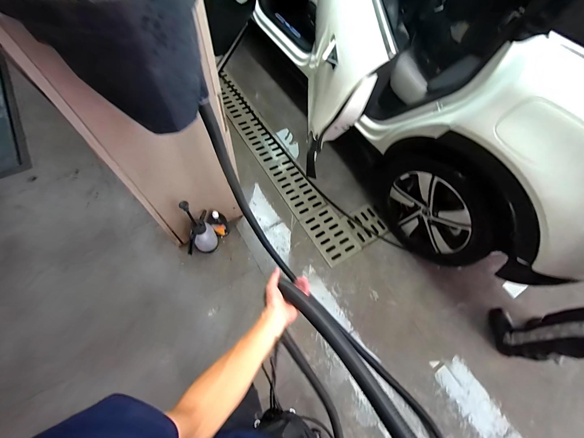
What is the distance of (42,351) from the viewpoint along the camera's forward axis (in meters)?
1.291

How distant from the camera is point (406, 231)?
154.9 centimetres

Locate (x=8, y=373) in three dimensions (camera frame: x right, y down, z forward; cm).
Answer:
(-135.2, 73.6, 123.8)

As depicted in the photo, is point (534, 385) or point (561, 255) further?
point (534, 385)

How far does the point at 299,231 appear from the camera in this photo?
5.578 ft

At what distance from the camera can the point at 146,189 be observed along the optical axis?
3.597 ft

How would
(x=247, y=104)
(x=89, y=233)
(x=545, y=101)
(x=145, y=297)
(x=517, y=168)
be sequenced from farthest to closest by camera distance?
(x=247, y=104) > (x=89, y=233) > (x=145, y=297) > (x=517, y=168) > (x=545, y=101)

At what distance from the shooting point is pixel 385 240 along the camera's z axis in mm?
1640

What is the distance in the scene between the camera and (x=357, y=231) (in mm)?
1679

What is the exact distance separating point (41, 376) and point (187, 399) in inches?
57.64

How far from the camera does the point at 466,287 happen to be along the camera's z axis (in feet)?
5.370

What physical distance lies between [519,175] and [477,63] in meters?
0.485

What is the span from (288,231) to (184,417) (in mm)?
1264

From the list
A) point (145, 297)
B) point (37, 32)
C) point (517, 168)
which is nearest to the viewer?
point (37, 32)

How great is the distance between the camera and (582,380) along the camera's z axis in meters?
1.525

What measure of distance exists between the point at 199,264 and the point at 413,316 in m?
1.259

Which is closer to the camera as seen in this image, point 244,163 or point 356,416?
point 356,416

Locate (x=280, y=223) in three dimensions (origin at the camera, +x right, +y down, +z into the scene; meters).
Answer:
(-0.074, 0.031, 1.633)

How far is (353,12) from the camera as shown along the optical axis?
3.398ft

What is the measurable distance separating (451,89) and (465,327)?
1255 millimetres

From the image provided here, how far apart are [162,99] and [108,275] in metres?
1.250

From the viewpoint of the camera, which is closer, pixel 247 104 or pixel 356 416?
pixel 356 416

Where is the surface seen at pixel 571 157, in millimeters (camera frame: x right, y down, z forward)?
(858, -188, 797)
